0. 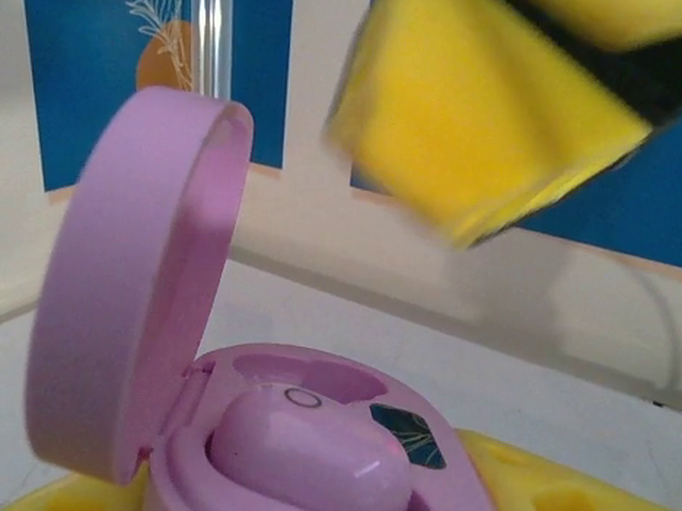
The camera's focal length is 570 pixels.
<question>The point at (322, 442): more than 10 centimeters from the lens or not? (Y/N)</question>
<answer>N</answer>
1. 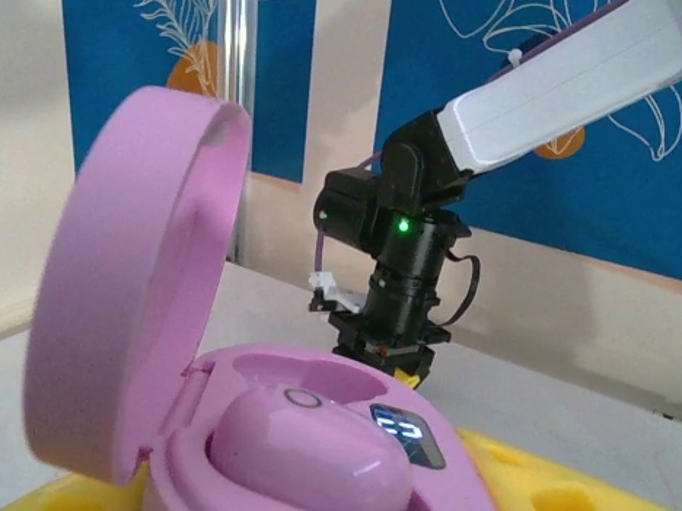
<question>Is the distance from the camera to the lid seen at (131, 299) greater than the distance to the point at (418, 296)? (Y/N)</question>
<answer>N</answer>
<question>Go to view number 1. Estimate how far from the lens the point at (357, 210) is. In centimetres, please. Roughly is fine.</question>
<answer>51 centimeters</answer>
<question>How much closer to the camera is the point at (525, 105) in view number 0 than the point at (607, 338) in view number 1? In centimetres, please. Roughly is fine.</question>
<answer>61 centimeters</answer>
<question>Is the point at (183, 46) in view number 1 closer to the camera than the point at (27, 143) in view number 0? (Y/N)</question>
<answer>N</answer>
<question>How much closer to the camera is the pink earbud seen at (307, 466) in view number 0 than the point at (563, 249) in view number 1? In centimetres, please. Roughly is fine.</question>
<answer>64 centimeters</answer>
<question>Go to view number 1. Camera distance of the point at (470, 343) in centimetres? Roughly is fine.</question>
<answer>80 centimeters</answer>
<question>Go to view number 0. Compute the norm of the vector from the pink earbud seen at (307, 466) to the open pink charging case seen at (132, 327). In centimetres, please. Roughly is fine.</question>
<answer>2 centimeters</answer>
